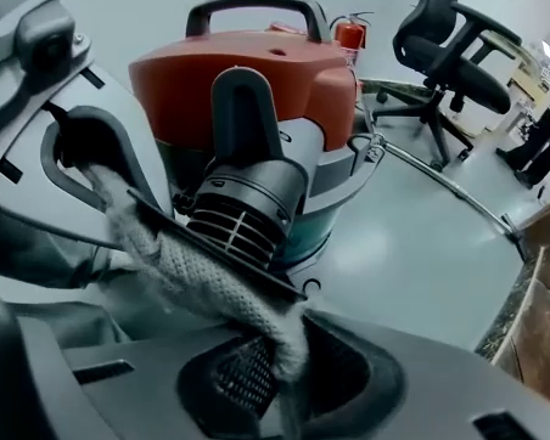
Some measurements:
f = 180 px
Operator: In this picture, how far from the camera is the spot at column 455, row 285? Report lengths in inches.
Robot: 16.4 inches
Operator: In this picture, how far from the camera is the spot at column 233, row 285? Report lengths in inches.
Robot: 3.0 inches
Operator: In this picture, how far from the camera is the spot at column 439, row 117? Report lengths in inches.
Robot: 25.9 inches
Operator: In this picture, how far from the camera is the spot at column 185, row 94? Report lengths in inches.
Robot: 3.9 inches
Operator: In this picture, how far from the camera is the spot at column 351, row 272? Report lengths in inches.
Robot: 17.5 inches
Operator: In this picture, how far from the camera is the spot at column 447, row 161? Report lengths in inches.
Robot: 22.9 inches
